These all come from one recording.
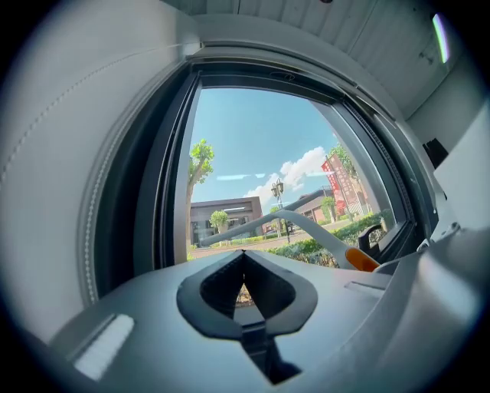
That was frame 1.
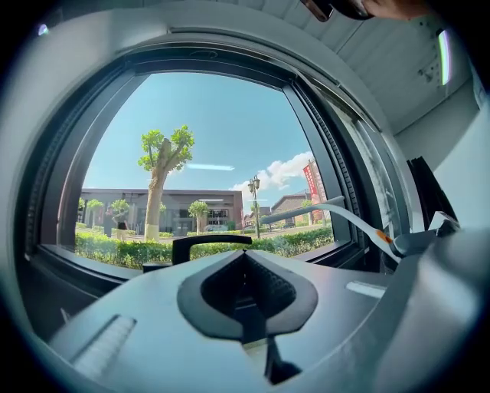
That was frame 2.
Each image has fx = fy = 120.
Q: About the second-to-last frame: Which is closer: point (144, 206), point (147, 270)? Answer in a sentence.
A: Out of point (144, 206) and point (147, 270), closest to the camera is point (147, 270).
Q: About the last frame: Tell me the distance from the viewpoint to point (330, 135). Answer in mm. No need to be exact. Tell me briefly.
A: In camera coordinates, point (330, 135) has a depth of 289 mm.
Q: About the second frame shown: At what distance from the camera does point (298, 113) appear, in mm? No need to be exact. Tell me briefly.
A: Point (298, 113) lies at roughly 394 mm from the camera.
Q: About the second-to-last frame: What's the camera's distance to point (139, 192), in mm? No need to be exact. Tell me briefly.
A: The depth of point (139, 192) is 118 mm.
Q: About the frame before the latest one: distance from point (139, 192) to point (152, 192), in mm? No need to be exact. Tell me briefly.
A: distance from point (139, 192) to point (152, 192) is roughly 17 mm
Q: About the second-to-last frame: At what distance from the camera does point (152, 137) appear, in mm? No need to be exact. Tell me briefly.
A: Judging by eye, point (152, 137) is 151 mm from the camera.
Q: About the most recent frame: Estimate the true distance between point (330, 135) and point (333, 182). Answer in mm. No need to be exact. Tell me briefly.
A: Going straight from point (330, 135) to point (333, 182) covers 150 mm.
